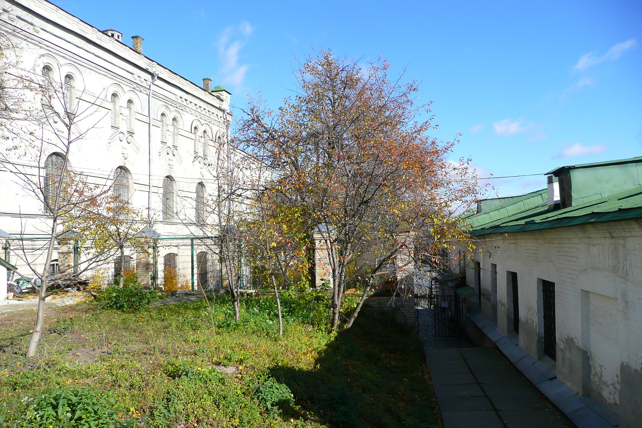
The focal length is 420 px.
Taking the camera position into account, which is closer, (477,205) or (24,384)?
(24,384)

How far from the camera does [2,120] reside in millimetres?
13469

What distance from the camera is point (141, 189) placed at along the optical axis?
20.0m

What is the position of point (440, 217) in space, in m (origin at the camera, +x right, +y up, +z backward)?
(2.68, -0.07, -9.52)

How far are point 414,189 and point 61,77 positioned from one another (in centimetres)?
1439

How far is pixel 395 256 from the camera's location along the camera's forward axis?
9938mm

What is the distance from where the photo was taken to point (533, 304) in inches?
365

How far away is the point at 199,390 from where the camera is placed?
18.8 ft

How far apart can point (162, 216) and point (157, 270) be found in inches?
129

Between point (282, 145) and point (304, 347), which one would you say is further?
point (282, 145)

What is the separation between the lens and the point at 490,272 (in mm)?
13438

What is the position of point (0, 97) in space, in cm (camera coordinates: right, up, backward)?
(-774, 281, -1024)

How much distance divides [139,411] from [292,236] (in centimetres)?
508

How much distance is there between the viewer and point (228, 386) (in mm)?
6125

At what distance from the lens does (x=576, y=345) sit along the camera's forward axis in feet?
23.2

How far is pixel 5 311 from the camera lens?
33.4 ft

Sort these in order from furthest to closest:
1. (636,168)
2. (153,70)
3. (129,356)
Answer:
(153,70) → (636,168) → (129,356)

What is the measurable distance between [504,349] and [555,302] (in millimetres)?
3219

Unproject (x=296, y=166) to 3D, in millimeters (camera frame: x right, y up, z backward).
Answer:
(-603, 1184, -10531)

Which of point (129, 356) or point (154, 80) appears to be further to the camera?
point (154, 80)

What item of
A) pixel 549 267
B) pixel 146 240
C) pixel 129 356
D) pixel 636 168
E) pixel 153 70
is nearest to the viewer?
pixel 129 356

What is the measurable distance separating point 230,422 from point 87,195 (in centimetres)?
1081

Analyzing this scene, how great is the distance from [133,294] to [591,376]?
9.99 meters
